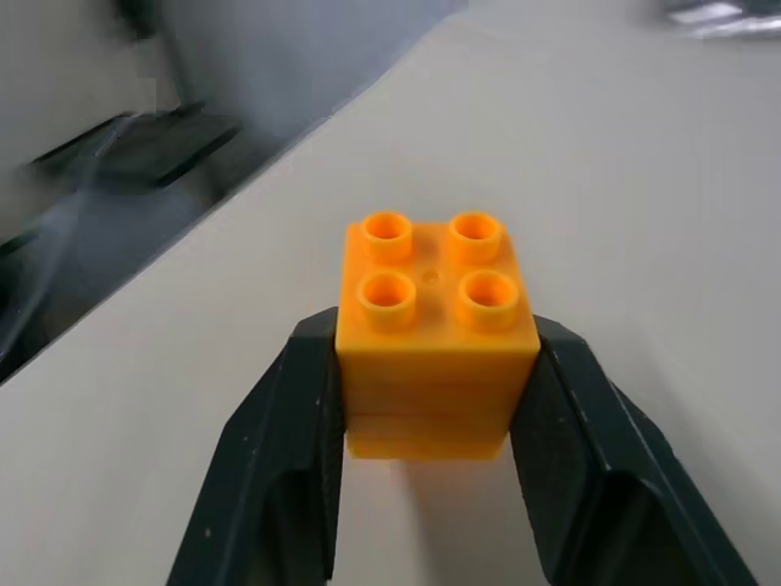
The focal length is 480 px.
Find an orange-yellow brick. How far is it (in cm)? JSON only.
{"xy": [437, 342], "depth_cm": 7.4}
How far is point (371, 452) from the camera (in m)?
0.096
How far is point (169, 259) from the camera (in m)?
0.172
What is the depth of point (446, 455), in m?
0.093
